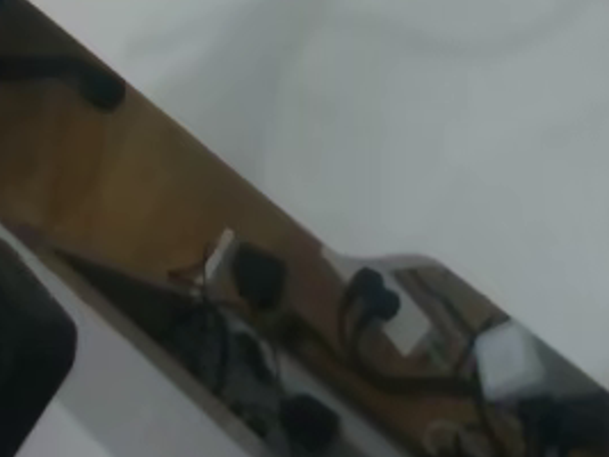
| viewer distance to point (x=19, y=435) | 0.541 metres |
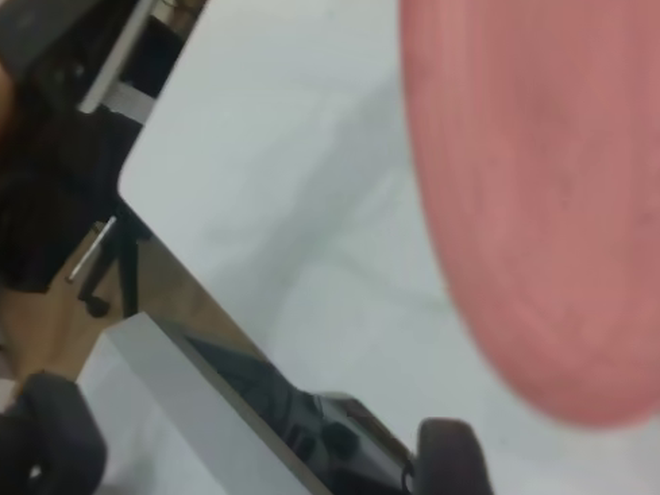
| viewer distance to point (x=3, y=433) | 0.464 metres |
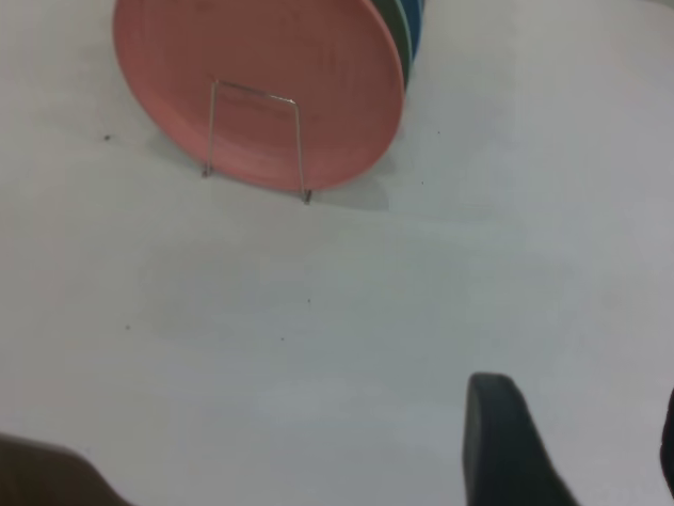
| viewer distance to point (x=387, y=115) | 0.441 metres |
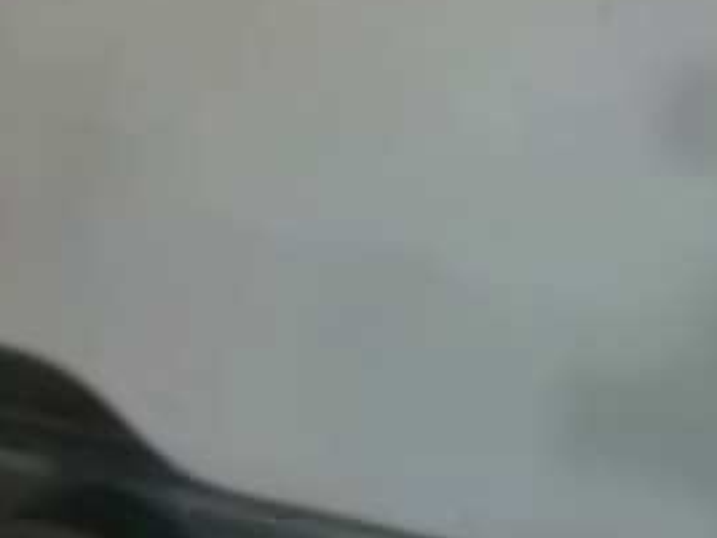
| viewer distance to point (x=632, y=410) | 0.424 metres |
